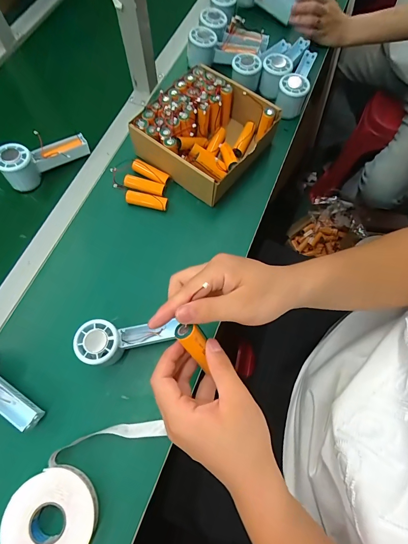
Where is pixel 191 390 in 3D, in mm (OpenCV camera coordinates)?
(-13, 126, 327)

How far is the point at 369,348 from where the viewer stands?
1.334 ft

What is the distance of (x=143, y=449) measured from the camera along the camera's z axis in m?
0.401

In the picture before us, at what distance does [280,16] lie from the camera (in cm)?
70.3

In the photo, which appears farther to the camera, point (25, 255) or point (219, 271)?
point (25, 255)

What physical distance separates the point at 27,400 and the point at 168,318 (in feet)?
0.865

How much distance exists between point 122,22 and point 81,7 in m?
0.224

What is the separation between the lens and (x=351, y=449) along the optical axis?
1.037 ft

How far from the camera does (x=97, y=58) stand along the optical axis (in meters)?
0.720

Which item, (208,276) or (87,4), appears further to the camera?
(87,4)

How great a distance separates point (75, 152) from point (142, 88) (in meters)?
0.194

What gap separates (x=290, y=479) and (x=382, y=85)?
1.223 metres

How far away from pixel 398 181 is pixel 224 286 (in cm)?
79.8

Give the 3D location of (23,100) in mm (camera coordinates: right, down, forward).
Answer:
(-447, -424, 760)

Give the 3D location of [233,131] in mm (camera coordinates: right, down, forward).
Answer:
(60, -290, 635)

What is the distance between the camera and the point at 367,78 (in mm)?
1083

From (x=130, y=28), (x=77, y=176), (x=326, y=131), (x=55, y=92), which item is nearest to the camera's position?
(x=130, y=28)

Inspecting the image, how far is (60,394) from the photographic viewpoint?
437 mm

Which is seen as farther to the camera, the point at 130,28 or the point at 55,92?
the point at 55,92

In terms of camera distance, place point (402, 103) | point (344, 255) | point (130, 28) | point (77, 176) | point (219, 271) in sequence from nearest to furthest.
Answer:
point (219, 271) → point (344, 255) → point (130, 28) → point (77, 176) → point (402, 103)

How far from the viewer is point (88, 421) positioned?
42.0 centimetres

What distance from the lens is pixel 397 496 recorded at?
26.2 cm

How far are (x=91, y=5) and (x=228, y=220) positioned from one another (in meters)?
0.537
